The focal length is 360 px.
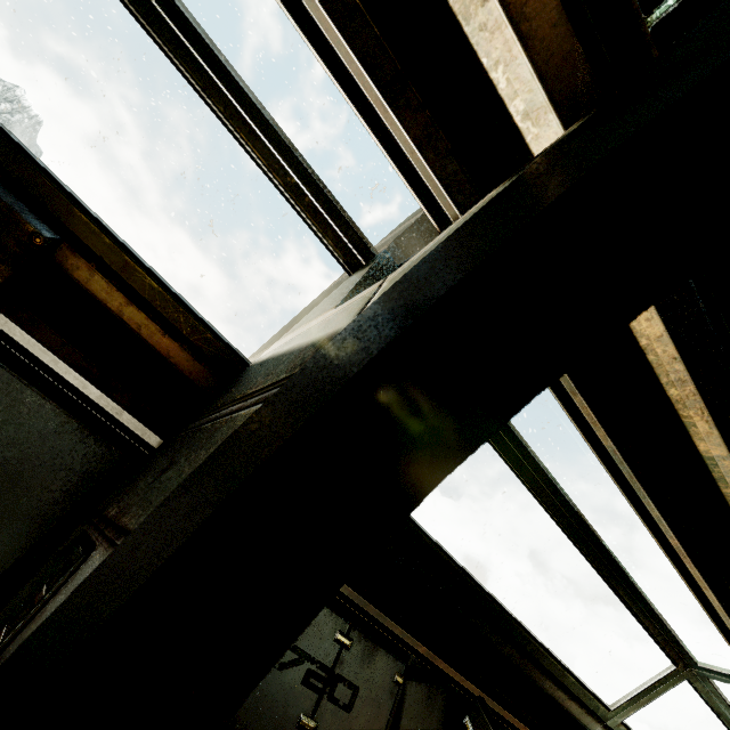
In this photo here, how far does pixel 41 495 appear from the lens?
1392 millimetres

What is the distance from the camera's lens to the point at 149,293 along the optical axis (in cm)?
144

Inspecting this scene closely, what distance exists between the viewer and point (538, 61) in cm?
87

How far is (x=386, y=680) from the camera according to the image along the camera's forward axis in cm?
211

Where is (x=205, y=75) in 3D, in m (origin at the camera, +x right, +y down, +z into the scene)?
(-0.55, -0.99, 1.26)

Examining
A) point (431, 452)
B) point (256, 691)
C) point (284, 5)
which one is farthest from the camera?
point (256, 691)

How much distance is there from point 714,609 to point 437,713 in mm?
1724

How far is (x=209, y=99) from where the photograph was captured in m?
1.28

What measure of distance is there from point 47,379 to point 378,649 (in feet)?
7.22

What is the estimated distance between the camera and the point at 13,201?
125cm

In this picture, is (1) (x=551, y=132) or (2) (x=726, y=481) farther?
(2) (x=726, y=481)

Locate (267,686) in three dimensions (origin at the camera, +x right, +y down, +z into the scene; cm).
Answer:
(-46, 151, 172)

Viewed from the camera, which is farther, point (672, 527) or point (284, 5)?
point (672, 527)

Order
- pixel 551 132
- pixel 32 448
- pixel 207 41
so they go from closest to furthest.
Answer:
1. pixel 551 132
2. pixel 207 41
3. pixel 32 448

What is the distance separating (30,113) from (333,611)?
183 feet

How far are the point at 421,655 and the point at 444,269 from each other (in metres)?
2.57

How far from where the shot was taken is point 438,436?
2.13 feet

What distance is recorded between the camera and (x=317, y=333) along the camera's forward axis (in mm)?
1061

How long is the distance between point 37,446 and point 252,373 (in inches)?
35.7

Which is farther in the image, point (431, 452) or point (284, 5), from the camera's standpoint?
point (284, 5)

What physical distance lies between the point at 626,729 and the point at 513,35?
4.46 metres

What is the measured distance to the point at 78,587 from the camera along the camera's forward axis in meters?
0.71

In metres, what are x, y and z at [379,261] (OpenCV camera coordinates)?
(0.05, -0.39, 1.39)
